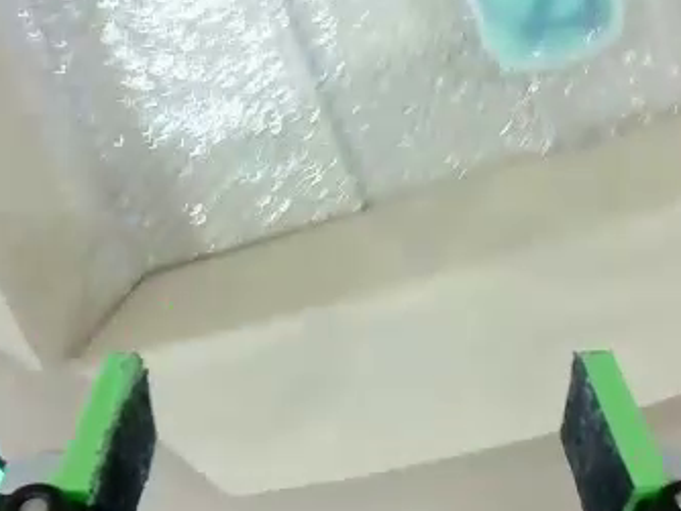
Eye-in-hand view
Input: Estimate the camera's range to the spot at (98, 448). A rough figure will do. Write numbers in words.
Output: eleven centimetres
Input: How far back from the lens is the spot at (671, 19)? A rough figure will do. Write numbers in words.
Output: twenty-eight centimetres
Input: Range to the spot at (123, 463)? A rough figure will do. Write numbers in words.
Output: twelve centimetres
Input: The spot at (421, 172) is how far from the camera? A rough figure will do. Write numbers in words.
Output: thirty-three centimetres
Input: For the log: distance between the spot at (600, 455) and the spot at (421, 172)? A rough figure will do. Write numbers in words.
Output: twenty-three centimetres
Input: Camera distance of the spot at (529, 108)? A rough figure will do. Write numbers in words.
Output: thirty-one centimetres
